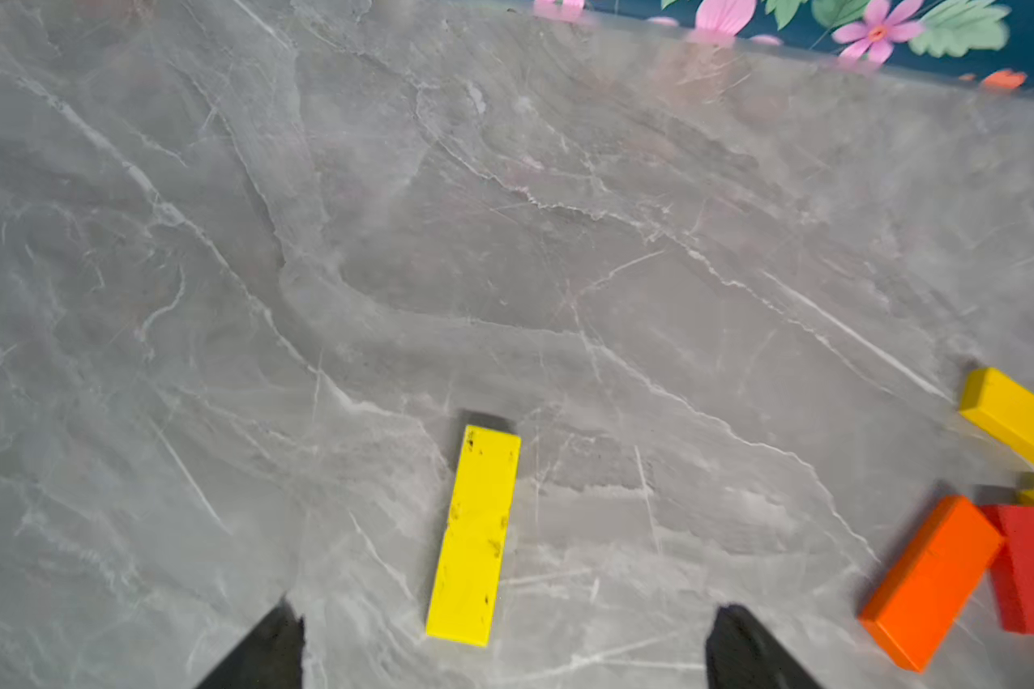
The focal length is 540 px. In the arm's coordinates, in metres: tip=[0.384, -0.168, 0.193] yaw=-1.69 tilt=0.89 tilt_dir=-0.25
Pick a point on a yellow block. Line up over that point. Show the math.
Yellow block: at (474, 536)
Going straight down, the gripper lands at: (461, 601)
Gap right in the image: about 0.005 m
Gap up in the image: about 0.026 m
Image right, in the arm's axes = (cos(yaw), sin(yaw)) = (cos(-1.69), sin(-1.69)) = (-0.119, -0.993)
Image up, in the arm's axes = (-sin(yaw), cos(yaw)) = (0.993, -0.119)
Move = gap right * image right + gap up * image up = 0.005 * (-0.119, -0.993) + 0.026 * (0.993, -0.119) = (0.025, -0.008) m
Goal = tip + move = (0.384, -0.168) + (0.025, -0.008) = (0.409, -0.176) m
Distance to move = sqrt(0.025^2 + (-0.008)^2) = 0.026 m
Lined up to begin with (within 0.02 m)? 0.026 >= 0.02, so no
